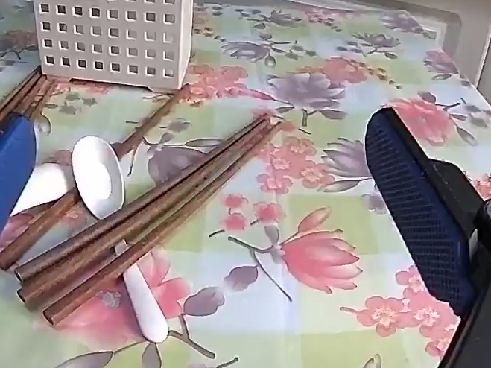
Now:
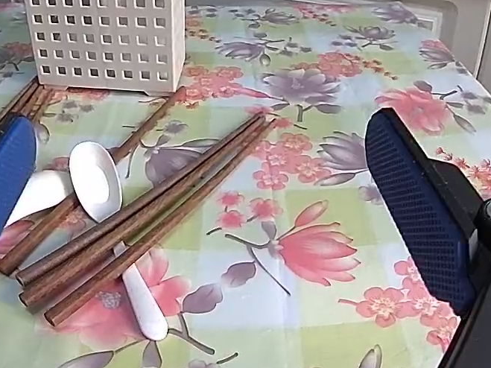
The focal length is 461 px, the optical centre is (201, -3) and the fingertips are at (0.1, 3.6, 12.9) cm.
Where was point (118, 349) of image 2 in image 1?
[118, 349]
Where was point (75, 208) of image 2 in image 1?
[76, 203]
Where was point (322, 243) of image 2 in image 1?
[325, 249]
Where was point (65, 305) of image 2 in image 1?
[64, 303]
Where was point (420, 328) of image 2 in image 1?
[419, 339]
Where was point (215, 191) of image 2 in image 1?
[218, 192]
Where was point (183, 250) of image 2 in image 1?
[185, 251]
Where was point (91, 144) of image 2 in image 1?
[94, 139]
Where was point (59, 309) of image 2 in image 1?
[58, 307]
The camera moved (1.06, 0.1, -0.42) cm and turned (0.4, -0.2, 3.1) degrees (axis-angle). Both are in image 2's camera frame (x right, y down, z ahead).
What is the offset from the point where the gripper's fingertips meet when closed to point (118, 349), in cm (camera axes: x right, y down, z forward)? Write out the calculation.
Match in image 1: (118, 349)
Lens distortion: too large to triangulate
Depth by eye ≈ 18.4 cm
Right of the camera ≈ -4.3 cm
Down from the camera ≈ 18.2 cm
Offset = (right, down, depth) - fingertips = (-4.3, 18.2, 18.4) - (0.1, 3.6, 12.9) = (-4.4, 14.6, 5.5) cm
Is that point where the fingertips would close? no
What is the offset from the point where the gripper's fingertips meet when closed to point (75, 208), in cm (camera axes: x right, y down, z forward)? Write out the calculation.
Match in image 1: (76, 203)
Lens distortion: too large to triangulate
Depth by eye ≈ 28.7 cm
Right of the camera ≈ -8.7 cm
Down from the camera ≈ 14.6 cm
Offset = (right, down, depth) - fingertips = (-8.7, 14.6, 28.7) - (0.1, 3.6, 12.9) = (-8.8, 11.0, 15.8) cm
Is that point where the fingertips would close? no
